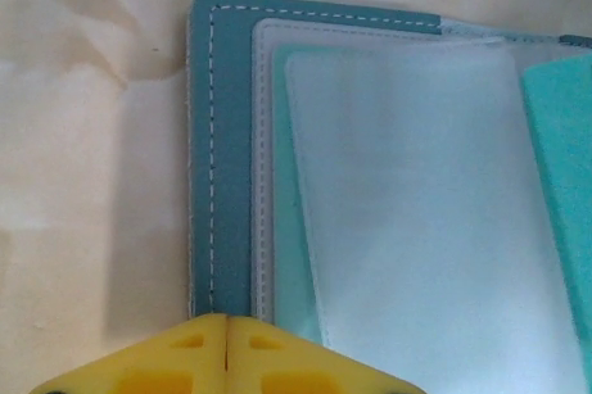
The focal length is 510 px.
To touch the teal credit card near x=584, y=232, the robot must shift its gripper 3.0 in right, 0.4 in up and 0.8 in forward.
